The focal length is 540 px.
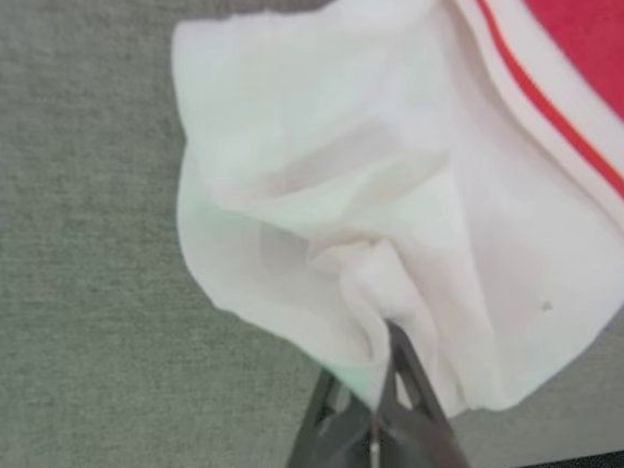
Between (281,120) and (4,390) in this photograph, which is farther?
(4,390)

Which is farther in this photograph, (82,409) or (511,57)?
(82,409)

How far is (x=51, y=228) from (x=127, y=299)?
0.02m

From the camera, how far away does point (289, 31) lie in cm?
9.6

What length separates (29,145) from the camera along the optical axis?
0.11m

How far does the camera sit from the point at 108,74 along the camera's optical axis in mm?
107

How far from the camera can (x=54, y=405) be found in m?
0.12

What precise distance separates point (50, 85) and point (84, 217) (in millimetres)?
25

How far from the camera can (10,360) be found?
118 mm

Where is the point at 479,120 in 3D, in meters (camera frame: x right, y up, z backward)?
(0.032, 0.022, -0.102)

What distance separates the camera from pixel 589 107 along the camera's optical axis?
0.10 meters

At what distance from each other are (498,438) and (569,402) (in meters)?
0.03

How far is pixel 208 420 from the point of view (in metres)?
0.13

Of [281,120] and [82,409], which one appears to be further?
[82,409]

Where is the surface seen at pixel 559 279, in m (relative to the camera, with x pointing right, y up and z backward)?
(0.050, -0.009, -0.104)

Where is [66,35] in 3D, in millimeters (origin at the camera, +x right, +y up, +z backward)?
(-44, 36, -105)

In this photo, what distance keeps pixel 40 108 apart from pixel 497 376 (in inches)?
4.04

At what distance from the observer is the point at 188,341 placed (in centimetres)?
12.5

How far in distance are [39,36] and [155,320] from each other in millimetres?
60

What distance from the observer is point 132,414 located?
12.7 centimetres

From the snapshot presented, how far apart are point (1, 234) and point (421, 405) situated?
0.284ft
